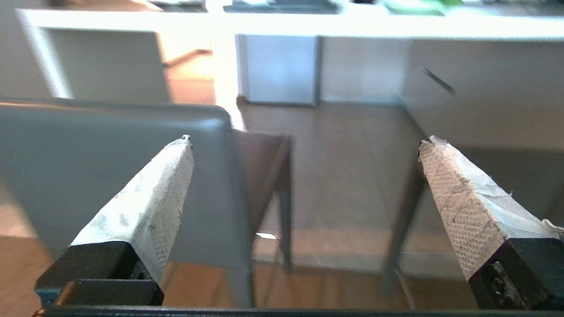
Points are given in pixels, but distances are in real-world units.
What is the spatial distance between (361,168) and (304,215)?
52.8 cm

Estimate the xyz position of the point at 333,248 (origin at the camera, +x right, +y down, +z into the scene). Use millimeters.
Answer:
(202, 359, 1172)

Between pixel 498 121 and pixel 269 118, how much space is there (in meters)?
1.501

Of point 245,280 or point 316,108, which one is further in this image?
point 316,108

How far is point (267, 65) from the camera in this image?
2419 mm

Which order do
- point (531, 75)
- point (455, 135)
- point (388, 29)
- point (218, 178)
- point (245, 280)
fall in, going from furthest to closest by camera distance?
1. point (455, 135)
2. point (531, 75)
3. point (388, 29)
4. point (245, 280)
5. point (218, 178)

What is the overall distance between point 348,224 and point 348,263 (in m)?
0.221

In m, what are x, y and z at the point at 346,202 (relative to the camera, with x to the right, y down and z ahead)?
(0.308, 0.205, 1.420)

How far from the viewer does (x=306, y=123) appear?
2.163 metres

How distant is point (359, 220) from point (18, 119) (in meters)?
1.225

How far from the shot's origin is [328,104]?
8.231 feet

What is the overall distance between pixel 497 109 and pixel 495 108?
0.049ft

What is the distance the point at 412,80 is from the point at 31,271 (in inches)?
95.76

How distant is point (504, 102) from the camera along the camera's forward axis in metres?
1.093

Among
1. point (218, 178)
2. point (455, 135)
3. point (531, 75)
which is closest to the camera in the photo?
point (218, 178)

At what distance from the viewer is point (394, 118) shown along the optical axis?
2248 mm

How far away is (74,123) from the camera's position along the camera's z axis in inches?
13.03

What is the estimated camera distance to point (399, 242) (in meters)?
0.851

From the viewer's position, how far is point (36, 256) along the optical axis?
109.8 centimetres

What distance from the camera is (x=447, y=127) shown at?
1.563 metres

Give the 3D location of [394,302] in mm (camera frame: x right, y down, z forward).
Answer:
(378, 483, 970)

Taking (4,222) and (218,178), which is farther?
(4,222)

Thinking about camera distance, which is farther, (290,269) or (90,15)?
(290,269)
